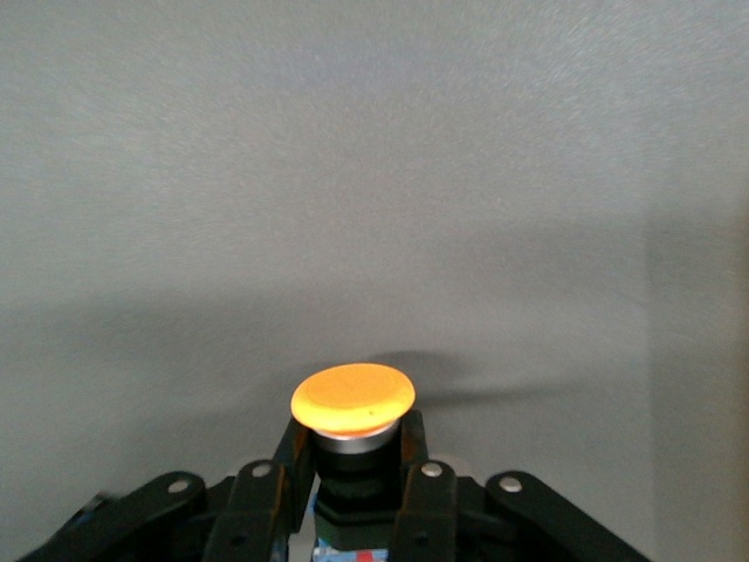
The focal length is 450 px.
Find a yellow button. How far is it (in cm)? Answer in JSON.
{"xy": [355, 398], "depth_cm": 14.1}
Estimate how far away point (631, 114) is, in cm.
16.3
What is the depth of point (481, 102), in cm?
16.4
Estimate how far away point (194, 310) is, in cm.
18.3
